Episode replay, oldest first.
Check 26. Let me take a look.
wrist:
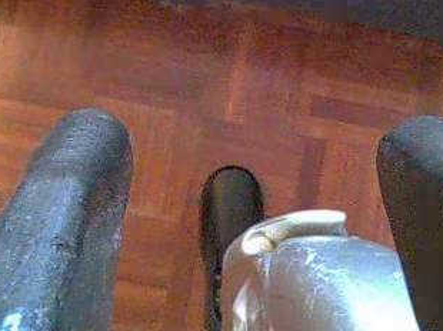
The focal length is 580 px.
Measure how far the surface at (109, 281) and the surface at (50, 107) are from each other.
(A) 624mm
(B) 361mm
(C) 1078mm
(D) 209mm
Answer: A
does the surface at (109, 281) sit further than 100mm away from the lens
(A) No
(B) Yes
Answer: A
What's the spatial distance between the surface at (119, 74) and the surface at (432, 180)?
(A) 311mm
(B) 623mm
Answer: B
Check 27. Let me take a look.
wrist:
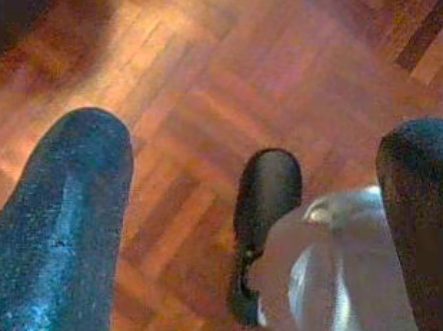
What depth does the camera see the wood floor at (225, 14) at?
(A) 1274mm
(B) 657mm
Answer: B
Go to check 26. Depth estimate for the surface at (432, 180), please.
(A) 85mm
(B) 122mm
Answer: A
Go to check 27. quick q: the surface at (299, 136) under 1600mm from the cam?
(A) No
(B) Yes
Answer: B
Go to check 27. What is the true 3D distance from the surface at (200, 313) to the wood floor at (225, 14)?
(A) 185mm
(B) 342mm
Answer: B
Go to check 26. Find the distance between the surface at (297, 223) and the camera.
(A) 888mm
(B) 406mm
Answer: B
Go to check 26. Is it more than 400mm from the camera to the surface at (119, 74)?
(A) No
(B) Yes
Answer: B
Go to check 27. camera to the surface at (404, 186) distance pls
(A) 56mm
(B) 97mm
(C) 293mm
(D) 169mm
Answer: B
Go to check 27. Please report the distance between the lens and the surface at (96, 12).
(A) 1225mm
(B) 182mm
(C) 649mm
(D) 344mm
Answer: C
